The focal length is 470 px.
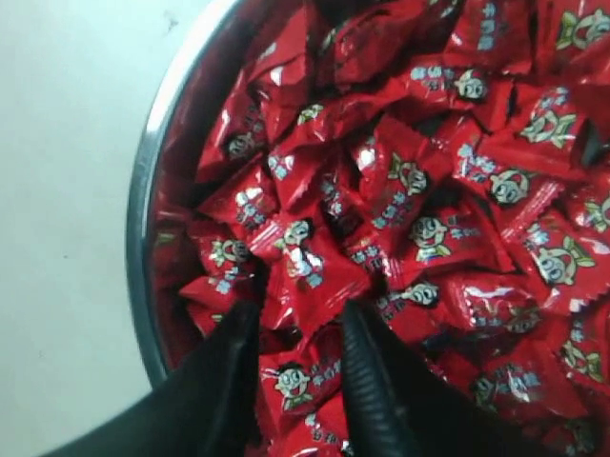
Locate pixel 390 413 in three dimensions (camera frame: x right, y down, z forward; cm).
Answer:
(1.3, 3.0, 7.0)

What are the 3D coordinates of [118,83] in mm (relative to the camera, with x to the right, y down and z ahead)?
(-76, -51, 194)

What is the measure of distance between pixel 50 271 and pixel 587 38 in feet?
0.720

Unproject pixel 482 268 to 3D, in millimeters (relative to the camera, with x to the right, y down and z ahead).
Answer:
(58, 19, 153)

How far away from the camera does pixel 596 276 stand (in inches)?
5.32

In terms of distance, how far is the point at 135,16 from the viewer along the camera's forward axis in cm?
19.0

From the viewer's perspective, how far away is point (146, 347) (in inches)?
6.26

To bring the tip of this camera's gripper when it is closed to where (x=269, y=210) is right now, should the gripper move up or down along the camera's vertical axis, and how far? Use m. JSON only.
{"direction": "up", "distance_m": 0.031}

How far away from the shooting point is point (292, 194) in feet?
0.523

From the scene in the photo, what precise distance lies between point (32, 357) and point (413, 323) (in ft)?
0.573

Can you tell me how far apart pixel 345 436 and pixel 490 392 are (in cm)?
5.1

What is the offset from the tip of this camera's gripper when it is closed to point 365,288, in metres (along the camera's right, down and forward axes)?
(0.020, -0.007, 0.025)

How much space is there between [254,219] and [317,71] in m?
0.055

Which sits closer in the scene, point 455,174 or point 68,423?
point 455,174

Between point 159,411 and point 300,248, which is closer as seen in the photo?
point 159,411

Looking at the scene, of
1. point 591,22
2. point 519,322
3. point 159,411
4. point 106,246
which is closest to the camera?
point 159,411

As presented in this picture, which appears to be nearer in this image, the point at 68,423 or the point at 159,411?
the point at 159,411

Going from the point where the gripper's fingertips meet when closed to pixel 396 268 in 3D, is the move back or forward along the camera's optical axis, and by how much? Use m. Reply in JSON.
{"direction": "forward", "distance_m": 0.033}

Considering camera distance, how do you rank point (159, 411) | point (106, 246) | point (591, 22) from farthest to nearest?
point (106, 246)
point (591, 22)
point (159, 411)

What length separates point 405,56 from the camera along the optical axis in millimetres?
152

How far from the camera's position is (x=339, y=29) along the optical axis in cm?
14.4

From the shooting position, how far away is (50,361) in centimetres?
21.5

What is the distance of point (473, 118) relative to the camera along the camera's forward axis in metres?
0.150

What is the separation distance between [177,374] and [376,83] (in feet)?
0.349

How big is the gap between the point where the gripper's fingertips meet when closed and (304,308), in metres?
0.026

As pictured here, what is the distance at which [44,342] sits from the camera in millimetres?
215

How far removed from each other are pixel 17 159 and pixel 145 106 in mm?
67
